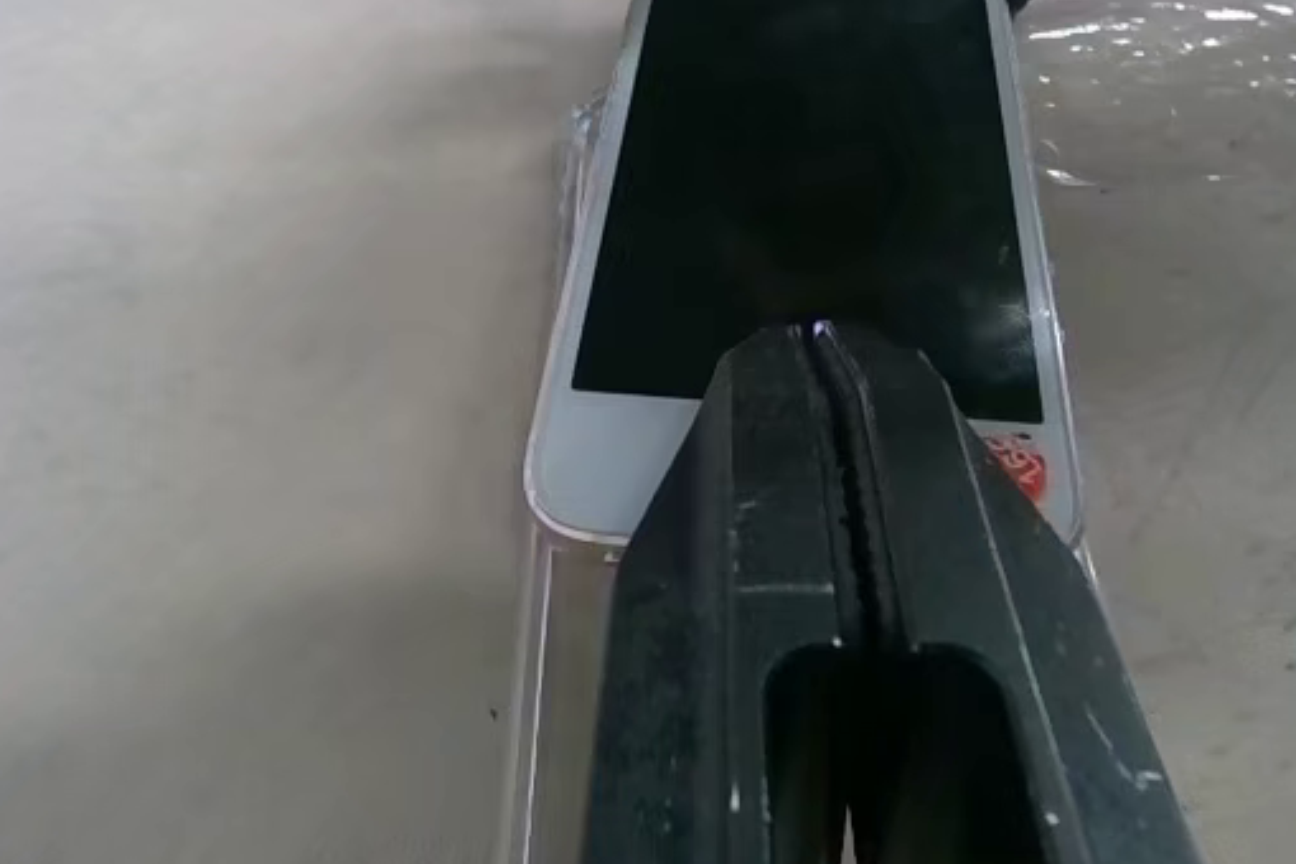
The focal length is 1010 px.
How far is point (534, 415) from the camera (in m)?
0.111
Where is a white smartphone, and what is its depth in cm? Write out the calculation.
Position in the image: (811, 148)
Opposite edges: (583, 213), (1038, 213)
Size in the image = 1038 − 583 = 455 px
True size ≈ 5.6 cm
Depth = focal length × true size / size in the image = 1010 × 5.6 / 455 = 12.4 cm
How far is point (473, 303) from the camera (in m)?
0.132
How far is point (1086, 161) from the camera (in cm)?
15.0
